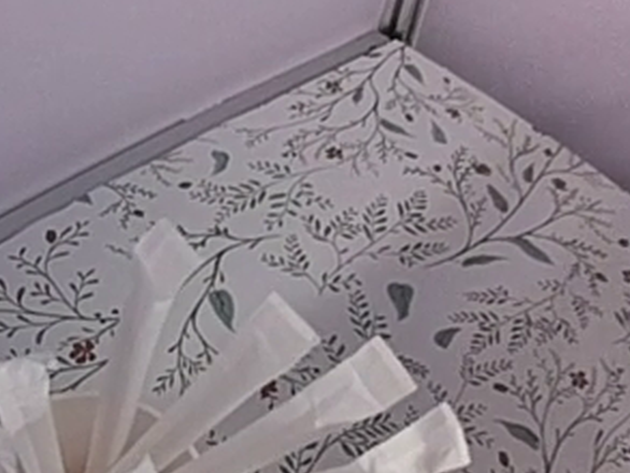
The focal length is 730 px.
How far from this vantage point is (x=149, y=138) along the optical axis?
53.9cm

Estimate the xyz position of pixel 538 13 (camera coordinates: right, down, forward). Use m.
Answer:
(0.220, -0.213, 0.669)

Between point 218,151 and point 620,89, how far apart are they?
385 millimetres

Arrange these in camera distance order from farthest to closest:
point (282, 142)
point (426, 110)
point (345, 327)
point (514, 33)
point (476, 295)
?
point (514, 33)
point (426, 110)
point (282, 142)
point (476, 295)
point (345, 327)

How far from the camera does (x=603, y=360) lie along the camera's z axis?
1.582 feet

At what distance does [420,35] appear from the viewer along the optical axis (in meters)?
0.768

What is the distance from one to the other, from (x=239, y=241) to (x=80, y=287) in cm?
11.0

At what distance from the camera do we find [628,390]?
1.538 ft

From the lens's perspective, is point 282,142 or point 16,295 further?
point 282,142

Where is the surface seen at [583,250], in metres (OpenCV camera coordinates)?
(0.213, 0.008, 0.555)

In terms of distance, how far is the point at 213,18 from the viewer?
53.5 centimetres

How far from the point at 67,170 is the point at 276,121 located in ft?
0.561

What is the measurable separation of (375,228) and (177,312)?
6.32 inches

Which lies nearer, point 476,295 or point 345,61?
point 476,295

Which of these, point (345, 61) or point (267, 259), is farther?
point (345, 61)

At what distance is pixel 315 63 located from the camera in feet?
2.142

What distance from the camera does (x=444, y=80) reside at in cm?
68.1

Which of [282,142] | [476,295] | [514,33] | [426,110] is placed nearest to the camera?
[476,295]

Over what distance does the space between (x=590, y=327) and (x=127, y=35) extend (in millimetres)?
379

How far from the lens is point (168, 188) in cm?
50.3

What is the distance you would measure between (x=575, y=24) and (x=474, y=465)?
1.436 ft

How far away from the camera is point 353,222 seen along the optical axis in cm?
51.7

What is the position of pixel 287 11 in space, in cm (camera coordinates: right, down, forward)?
(-2.0, -19.1, 60.8)
